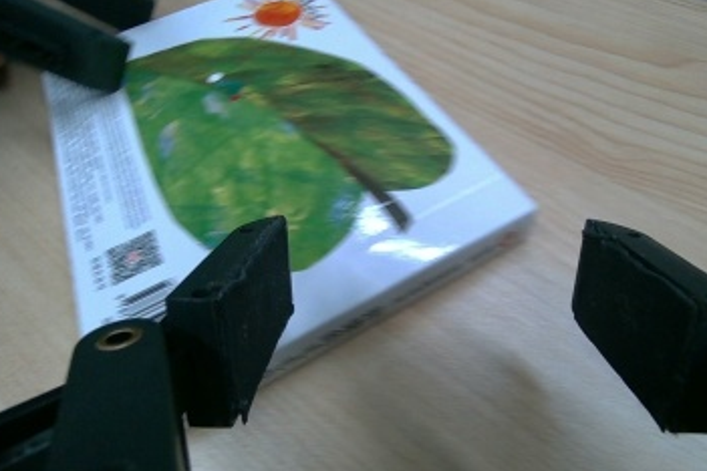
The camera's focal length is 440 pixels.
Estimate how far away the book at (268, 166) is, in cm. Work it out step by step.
Actual size ≈ 13.3 cm
Edges: (73, 272), (418, 86)
Apparent size = √((418 - 73)² + (272 - 86)²) = 392 px
Distance from the camera = focal length · actual size / apparent size = 440 · 13.3 / 392 = 14.9 cm
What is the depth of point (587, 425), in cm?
11.2
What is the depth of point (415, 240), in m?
0.131
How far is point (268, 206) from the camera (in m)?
0.135
